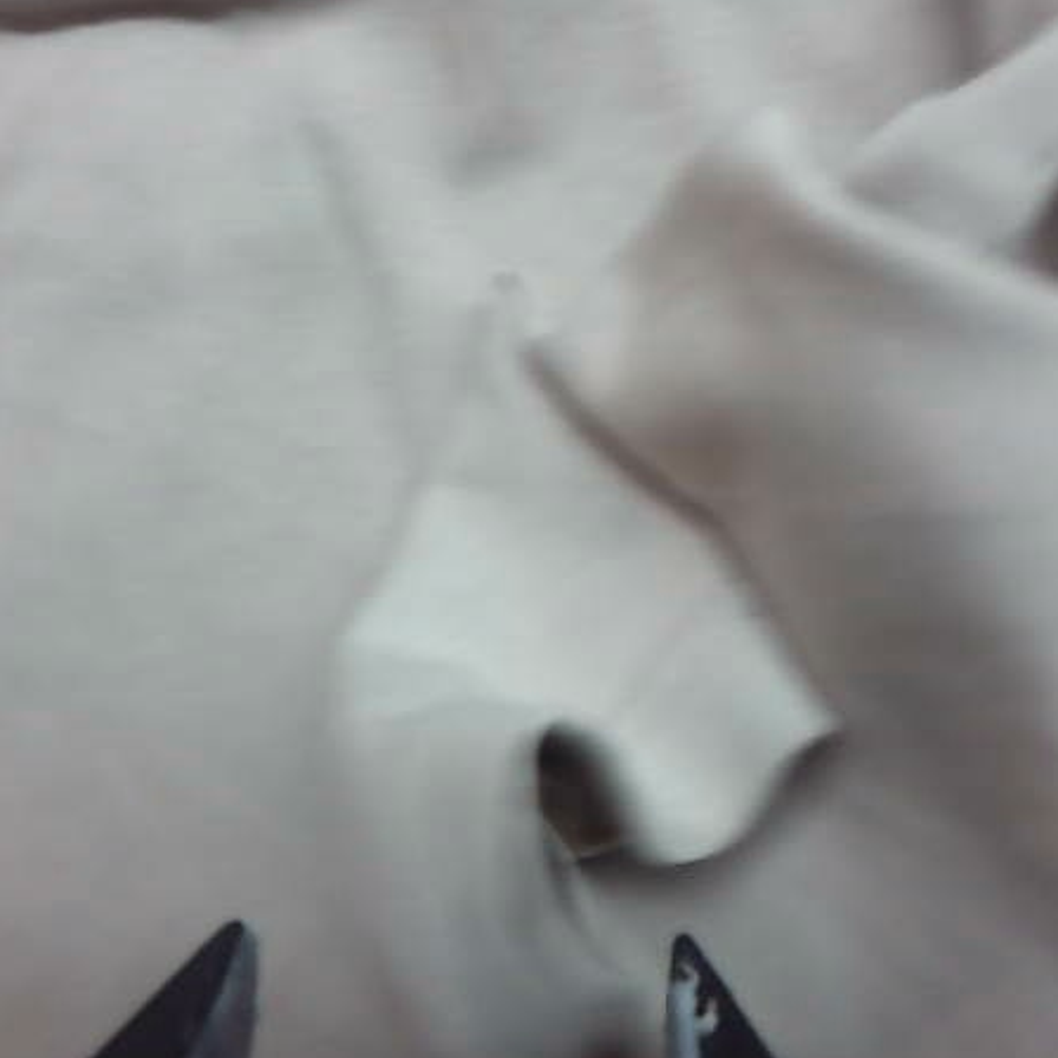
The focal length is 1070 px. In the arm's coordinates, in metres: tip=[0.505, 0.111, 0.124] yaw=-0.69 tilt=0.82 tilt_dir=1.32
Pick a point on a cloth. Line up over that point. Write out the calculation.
Cloth: at (350, 593)
Spot straight below the gripper: (703, 863)
Error right in the picture ~ -0.063 m
Error up in the picture ~ 0.042 m
Picture right, in the arm's axes = (cos(yaw), sin(yaw)) = (cos(-0.69), sin(-0.69)) = (0.771, -0.637)
Picture up, in the arm's axes = (-sin(yaw), cos(yaw)) = (0.637, 0.771)
Move = error right * picture right + error up * picture up = -0.063 * (0.771, -0.637) + 0.042 * (0.637, 0.771) = (-0.022, 0.073) m
Target = tip + move = (0.505, 0.111) + (-0.022, 0.073) = (0.483, 0.184) m
Length of the move = sqrt((-0.022)**2 + 0.073**2) = 0.076 m
Lined up already (within 0.02 m)? 0.076 >= 0.02, so no
